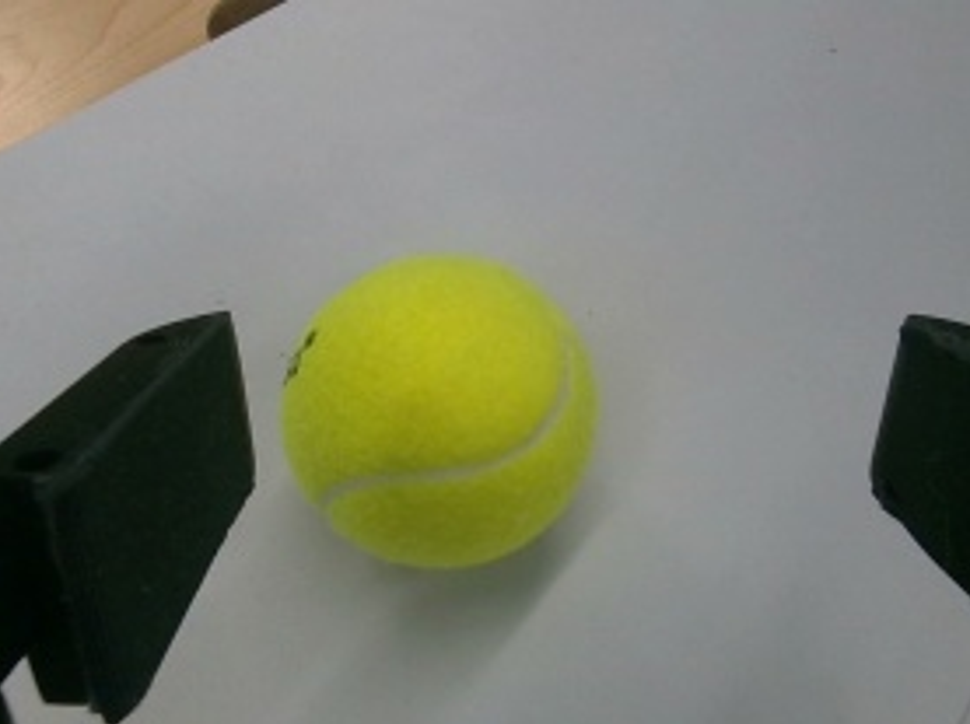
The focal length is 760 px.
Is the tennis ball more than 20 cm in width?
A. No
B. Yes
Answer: A
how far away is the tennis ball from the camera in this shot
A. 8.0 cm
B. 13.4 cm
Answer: B
